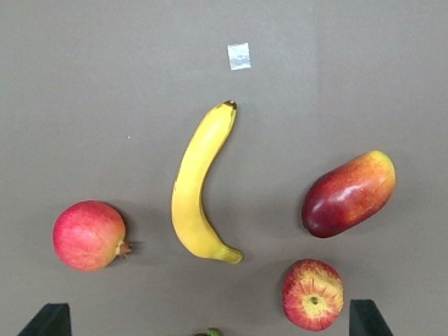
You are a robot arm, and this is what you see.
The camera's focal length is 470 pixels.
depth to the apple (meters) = 0.506
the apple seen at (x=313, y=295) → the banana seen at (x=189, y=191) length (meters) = 0.176
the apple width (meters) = 0.066
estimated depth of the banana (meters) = 0.536
